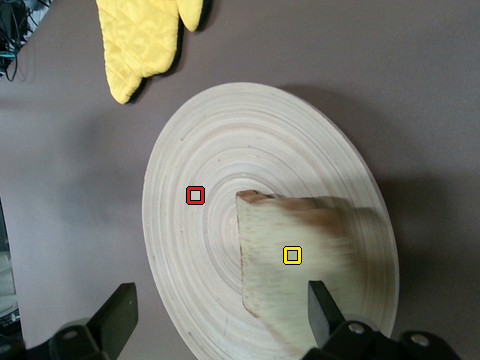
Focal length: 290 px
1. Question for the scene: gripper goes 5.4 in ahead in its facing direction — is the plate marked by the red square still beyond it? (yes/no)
yes
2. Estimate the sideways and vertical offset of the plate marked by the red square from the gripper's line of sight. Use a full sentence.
The gripper is lined up with the plate marked by the red square once it moves 1.7 in to the left and 0.9 in up.
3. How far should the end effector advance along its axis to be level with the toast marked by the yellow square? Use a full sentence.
The toast marked by the yellow square lies ahead of the gripper tips, along the gripper axis, by 2.7 in.
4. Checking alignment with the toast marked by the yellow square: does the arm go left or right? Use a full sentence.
Relative to the end effector, the toast marked by the yellow square falls on the right.
